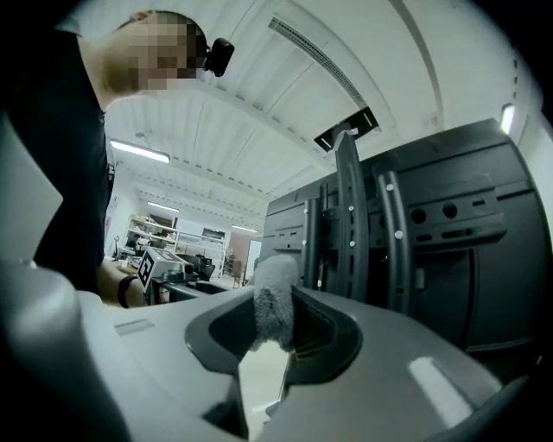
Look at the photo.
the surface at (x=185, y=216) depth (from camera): 4.60 m.
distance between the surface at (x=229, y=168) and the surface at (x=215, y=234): 3.31 m.
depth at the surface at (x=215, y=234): 4.92 m.
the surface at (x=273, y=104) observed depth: 1.22 m.
